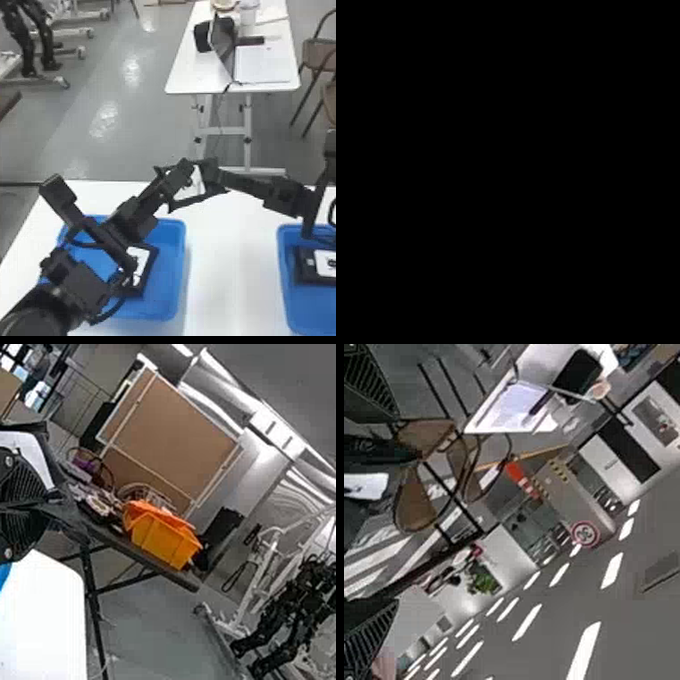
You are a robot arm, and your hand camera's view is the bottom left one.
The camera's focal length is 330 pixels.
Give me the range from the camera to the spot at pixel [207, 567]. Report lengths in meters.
4.89

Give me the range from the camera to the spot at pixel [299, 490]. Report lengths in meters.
5.21

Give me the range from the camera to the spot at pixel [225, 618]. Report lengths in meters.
3.62

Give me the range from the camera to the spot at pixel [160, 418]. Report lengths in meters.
3.35

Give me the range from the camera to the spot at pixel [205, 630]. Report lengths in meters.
3.19

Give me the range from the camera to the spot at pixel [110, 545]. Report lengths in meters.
1.31

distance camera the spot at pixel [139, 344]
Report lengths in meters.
5.74

